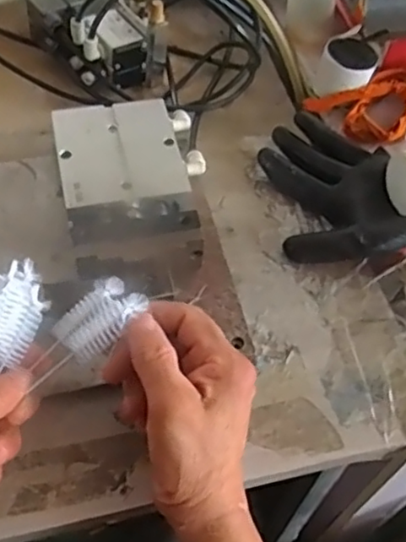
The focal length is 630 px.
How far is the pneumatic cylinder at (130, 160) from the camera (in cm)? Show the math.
Edge pixels: (54, 141), (190, 124)
Actual size ≈ 11.3 cm
Size in the image = sqrt((190 - 54)^2 + (141 - 124)^2) = 137 px
Depth = focal length * actual size / size in the image = 630 * 11.3 / 137 = 52.0 cm
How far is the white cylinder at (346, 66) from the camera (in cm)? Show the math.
Edge pixels: (318, 66), (377, 66)
Actual size ≈ 5.5 cm
Size in the image = 377 - 318 = 59 px
Depth = focal length * actual size / size in the image = 630 * 5.5 / 59 = 58.7 cm
